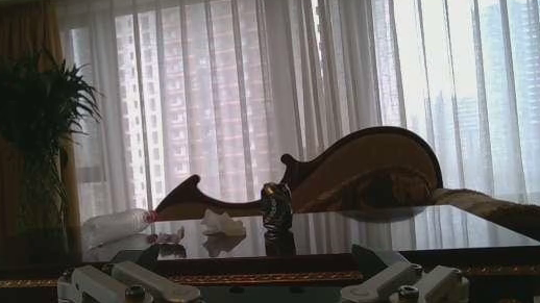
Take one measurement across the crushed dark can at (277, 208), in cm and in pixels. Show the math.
Physical size: about 5.8 cm
Edges: (262, 208), (291, 208)
Size in pixels = 291 - 262 = 29 px
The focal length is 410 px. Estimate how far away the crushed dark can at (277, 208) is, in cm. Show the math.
Depth = focal length * physical size / size in pixels = 410 * 5.8 / 29 = 82.0 cm
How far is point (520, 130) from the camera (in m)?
2.591
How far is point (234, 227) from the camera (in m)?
0.821
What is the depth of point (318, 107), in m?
2.826
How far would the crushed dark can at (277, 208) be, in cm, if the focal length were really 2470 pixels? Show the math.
Depth = focal length * physical size / size in pixels = 2470 * 5.8 / 29 = 494.0 cm
